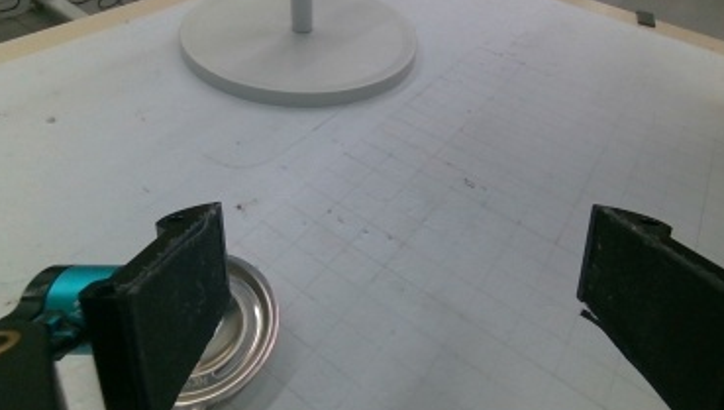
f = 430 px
- nearest pick (pixel (14,293), pixel (383,6)): Pixel (14,293)
- which nearer pixel (346,387) or pixel (154,73): Pixel (346,387)
- pixel (528,63) distance from lens: 40.4 cm
- pixel (432,359) depth estimate: 19.8 cm
- pixel (261,401) distance from lens: 17.9 cm
- distance from pixel (383,6) to pixel (528,63): 15.4 cm
